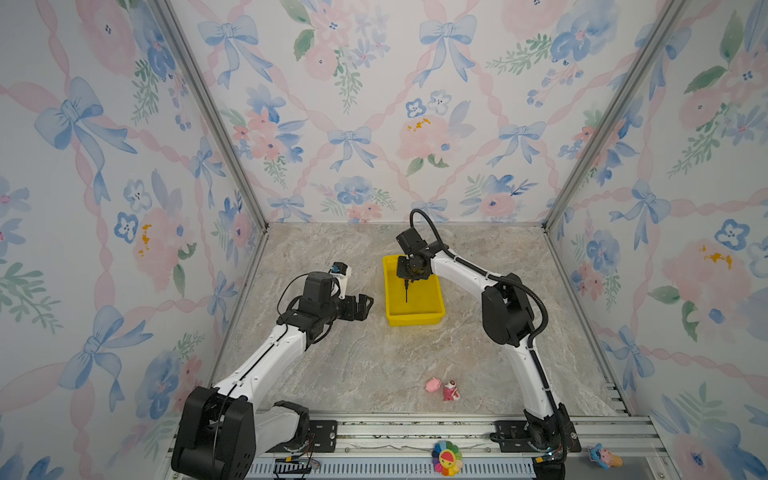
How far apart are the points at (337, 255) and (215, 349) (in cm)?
49.7
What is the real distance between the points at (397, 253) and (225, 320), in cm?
63.3
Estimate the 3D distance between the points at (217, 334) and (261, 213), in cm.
49.4
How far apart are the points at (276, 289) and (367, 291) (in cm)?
31.3
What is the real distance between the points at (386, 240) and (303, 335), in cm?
65.2
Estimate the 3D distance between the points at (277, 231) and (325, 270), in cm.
29.2
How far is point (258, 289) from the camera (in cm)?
104.2
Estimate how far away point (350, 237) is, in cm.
118.2
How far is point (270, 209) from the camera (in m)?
1.205
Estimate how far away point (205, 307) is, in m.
0.889
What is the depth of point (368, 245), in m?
1.159
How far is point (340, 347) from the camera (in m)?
0.907
